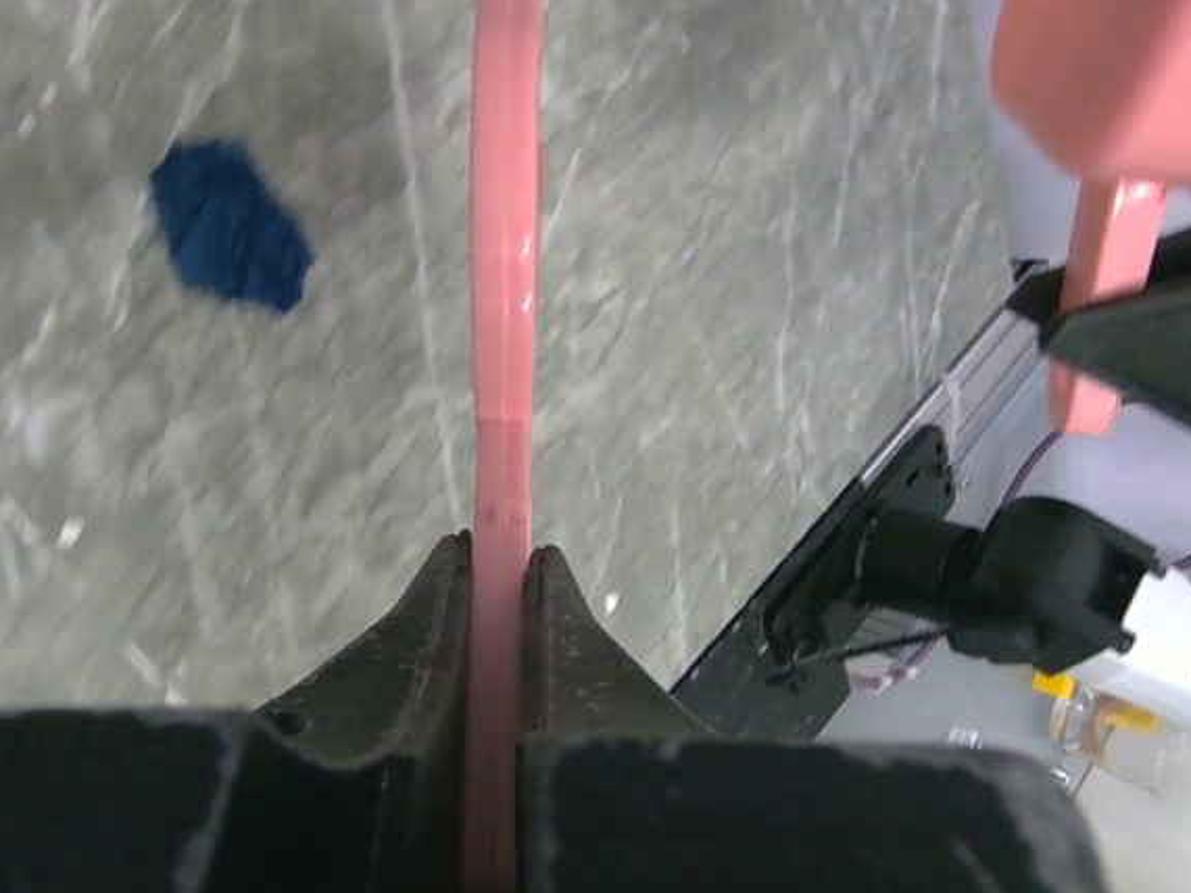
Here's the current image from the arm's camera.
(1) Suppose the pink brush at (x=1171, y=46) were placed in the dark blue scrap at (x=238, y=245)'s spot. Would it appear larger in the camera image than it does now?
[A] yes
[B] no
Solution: B
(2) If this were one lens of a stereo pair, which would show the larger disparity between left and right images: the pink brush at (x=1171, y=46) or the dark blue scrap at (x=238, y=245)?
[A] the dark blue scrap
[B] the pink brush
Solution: B
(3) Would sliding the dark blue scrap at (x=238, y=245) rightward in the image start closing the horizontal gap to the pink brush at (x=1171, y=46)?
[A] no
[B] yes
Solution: B
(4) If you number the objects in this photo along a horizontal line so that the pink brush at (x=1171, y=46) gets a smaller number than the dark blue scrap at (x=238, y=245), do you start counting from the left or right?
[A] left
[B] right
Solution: B
